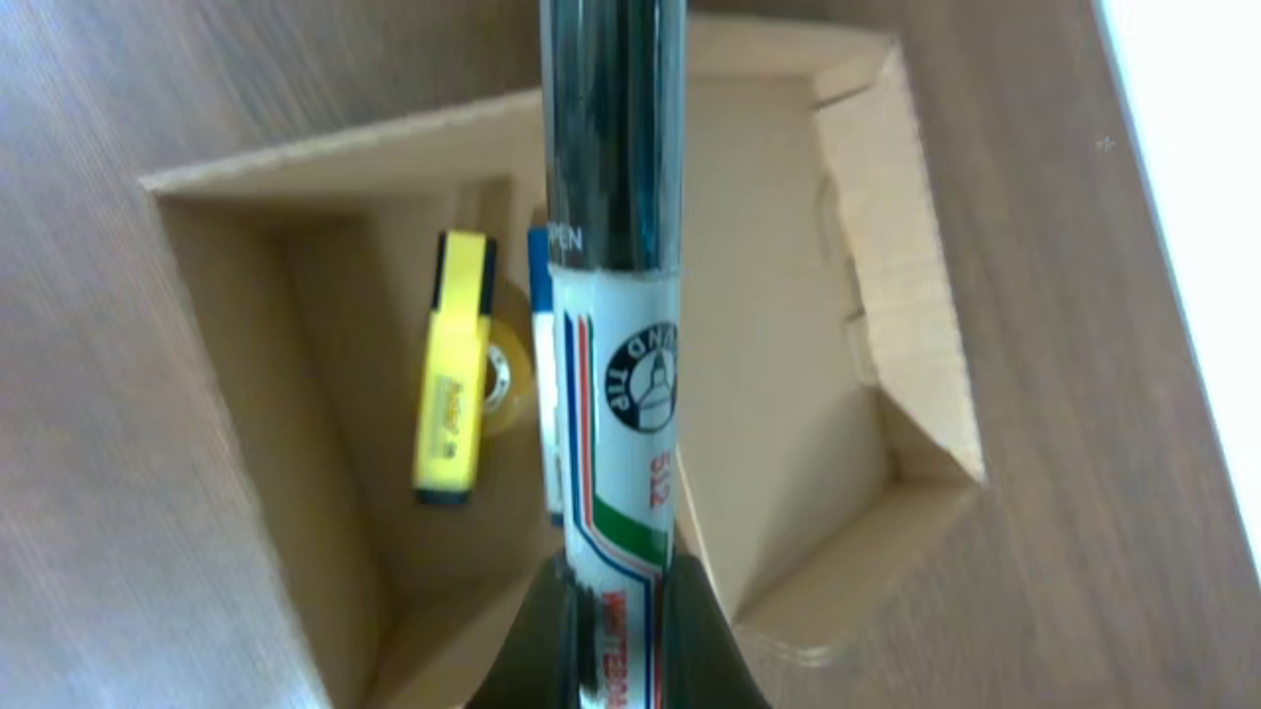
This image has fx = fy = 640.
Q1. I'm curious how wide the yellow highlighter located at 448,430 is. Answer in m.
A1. about 0.024 m

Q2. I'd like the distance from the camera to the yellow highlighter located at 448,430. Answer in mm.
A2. about 269 mm

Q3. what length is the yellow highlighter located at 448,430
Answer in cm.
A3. about 11.5 cm

